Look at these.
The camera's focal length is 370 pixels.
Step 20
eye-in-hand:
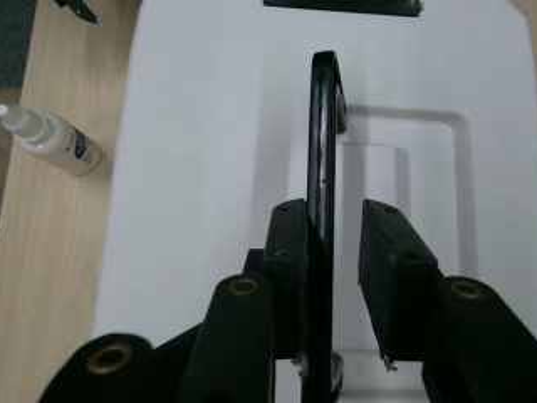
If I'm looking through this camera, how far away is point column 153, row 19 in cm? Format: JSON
{"estimate_cm": 16.4}

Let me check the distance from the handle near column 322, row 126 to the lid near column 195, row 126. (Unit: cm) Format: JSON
{"estimate_cm": 6.7}

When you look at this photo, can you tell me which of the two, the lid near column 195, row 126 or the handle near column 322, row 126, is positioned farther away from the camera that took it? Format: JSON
{"estimate": "lid"}

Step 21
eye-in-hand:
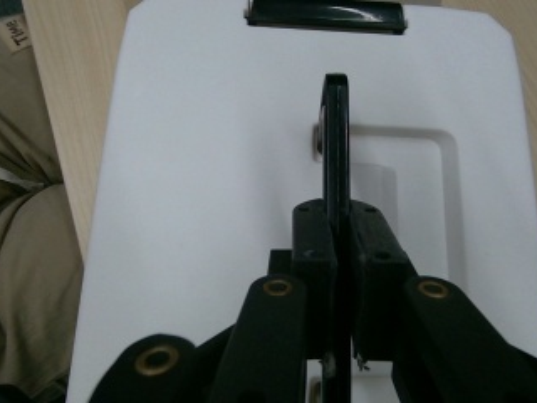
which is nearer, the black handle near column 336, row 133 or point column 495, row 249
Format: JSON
{"estimate": "black handle near column 336, row 133"}

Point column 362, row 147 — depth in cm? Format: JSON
{"estimate_cm": 15.2}

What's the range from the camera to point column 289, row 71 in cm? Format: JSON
{"estimate_cm": 15.4}

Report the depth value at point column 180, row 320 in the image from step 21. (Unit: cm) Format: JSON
{"estimate_cm": 12.3}

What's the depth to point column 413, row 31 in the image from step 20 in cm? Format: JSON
{"estimate_cm": 16.0}

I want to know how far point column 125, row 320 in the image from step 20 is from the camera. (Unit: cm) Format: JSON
{"estimate_cm": 13.6}

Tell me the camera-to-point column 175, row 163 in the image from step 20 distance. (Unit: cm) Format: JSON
{"estimate_cm": 15.1}

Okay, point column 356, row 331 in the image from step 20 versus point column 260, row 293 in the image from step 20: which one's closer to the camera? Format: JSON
{"estimate": "point column 260, row 293 in the image from step 20"}

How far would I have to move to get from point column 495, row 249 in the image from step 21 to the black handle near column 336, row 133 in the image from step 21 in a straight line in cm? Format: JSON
{"estimate_cm": 9.3}

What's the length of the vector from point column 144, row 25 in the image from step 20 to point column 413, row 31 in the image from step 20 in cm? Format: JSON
{"estimate_cm": 12.0}

